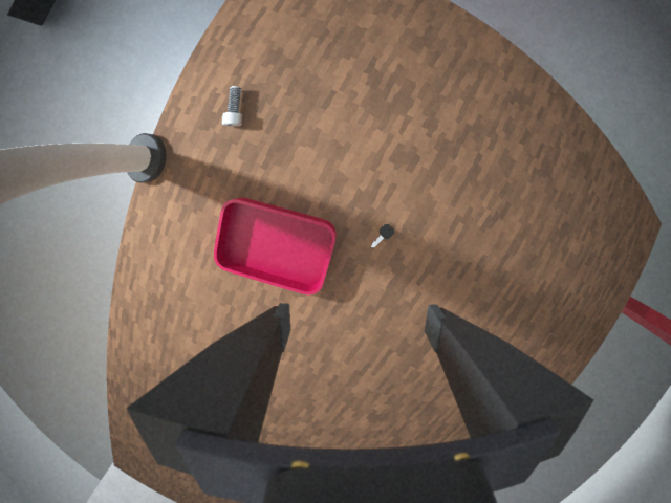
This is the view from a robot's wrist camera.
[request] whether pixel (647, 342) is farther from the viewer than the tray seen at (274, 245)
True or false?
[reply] true
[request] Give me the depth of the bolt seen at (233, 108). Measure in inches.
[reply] 15.2 inches
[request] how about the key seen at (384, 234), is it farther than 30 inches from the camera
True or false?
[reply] false
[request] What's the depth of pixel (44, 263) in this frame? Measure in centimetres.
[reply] 121.9 centimetres
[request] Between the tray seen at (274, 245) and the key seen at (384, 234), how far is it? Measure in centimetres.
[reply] 17.8 centimetres
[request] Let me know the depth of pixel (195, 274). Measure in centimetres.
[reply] 48.3 centimetres
